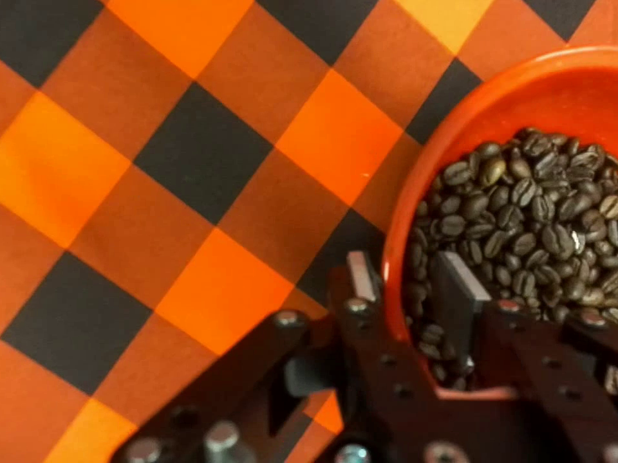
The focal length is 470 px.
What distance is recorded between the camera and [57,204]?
0.179 m

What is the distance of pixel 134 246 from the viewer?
18.4cm

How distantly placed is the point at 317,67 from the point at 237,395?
0.142 metres

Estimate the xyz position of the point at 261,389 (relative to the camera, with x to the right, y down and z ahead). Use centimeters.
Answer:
(-1.0, 3.3, 9.7)

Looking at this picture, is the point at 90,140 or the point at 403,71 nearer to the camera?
the point at 90,140

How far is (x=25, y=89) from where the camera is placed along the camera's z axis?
0.573 ft

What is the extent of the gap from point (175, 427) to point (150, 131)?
0.128 metres

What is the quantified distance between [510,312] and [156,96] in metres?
0.146

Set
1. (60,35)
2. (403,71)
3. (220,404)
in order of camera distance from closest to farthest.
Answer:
1. (220,404)
2. (60,35)
3. (403,71)

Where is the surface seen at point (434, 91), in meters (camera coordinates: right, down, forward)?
(0.054, -0.060, 0.203)

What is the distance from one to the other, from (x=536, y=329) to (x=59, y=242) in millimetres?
164

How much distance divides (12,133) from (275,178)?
0.098m

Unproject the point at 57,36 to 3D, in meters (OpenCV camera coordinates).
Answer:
(-0.093, -0.072, 0.175)

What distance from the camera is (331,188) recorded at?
7.75 inches

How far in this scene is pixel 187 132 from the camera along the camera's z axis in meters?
0.185

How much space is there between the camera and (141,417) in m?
0.188

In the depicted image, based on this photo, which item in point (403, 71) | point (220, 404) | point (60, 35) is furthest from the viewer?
point (403, 71)

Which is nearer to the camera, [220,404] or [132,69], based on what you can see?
[220,404]

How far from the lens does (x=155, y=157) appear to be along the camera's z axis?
0.184 m

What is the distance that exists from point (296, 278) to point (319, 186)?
0.040 metres

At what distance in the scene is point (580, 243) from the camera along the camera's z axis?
0.632ft

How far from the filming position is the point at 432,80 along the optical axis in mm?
202
